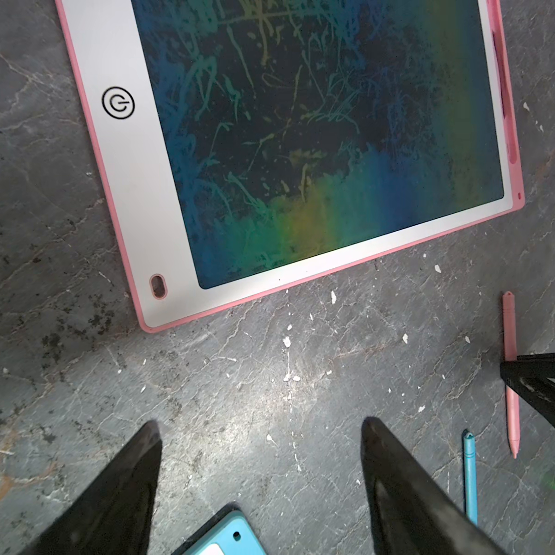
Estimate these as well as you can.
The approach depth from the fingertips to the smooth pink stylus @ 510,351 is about 12.1 cm.
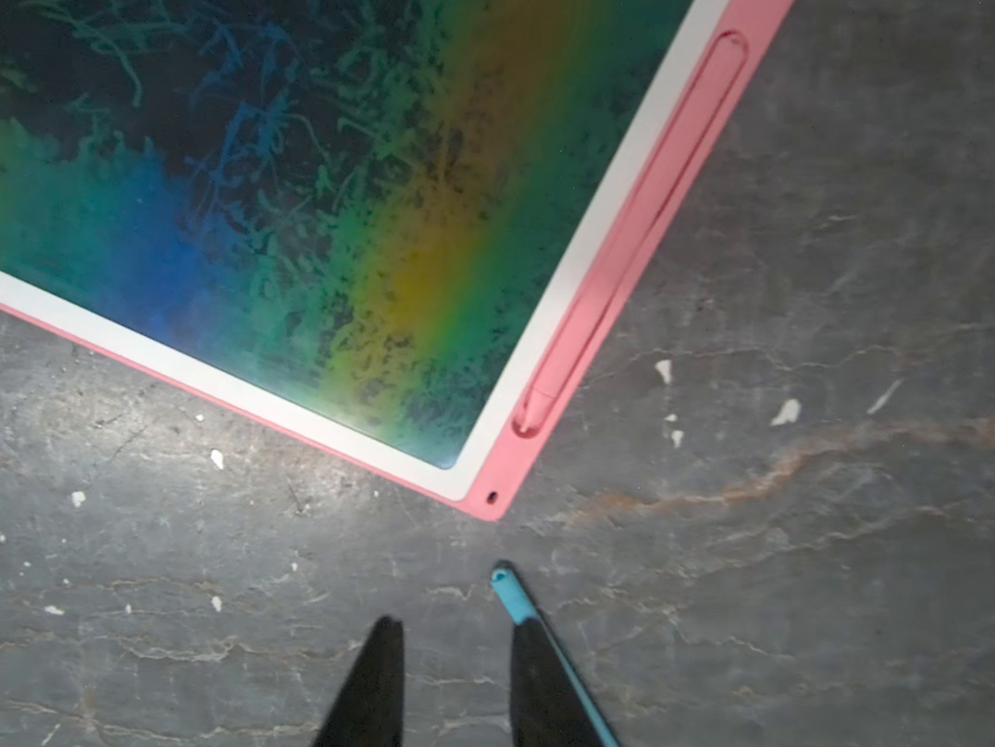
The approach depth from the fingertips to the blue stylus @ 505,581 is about 7.1 cm.
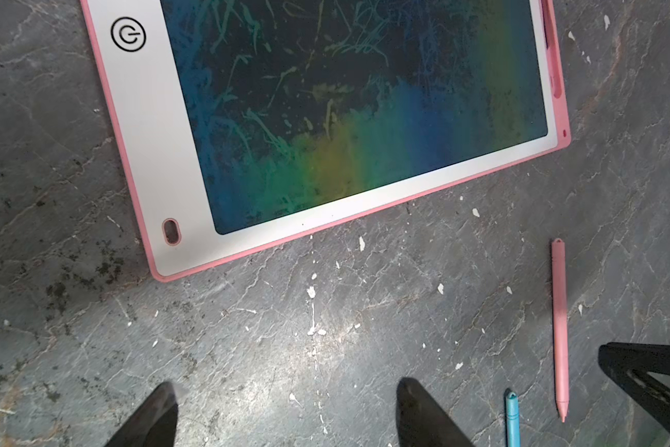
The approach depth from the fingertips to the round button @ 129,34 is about 9.0 cm.
